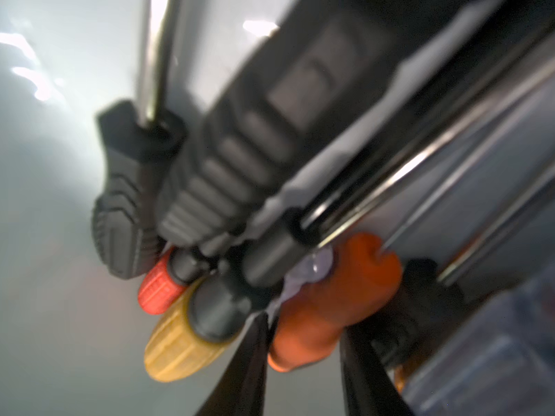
How far does the spot at (167, 18) sit from the spot at (384, 393)? Report lengths in cm. Roughly is fine. Answer in JSON.
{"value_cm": 10}
Distance, the spot at (163, 63) to the spot at (41, 140)? Report lengths in cm. Roughly is fine. Answer in JSON.
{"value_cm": 6}
hey which is further back, the spot at (41, 140) or the spot at (167, 18)
Answer in JSON.
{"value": "spot at (41, 140)"}
If I'm looking through this camera, how far away is the spot at (264, 306)? Report lengths in cm. Roughly is fine. Answer in JSON.
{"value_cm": 7}
Measure how much further back the spot at (81, 120) is relative to the spot at (163, 63). Report lengths in cm. Roughly is fine. Answer in JSON.
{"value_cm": 2}
Compute the depth of the spot at (61, 100) in camera coordinates. Report lengths in cm. Roughly is fine. Answer in JSON.
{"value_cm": 7}
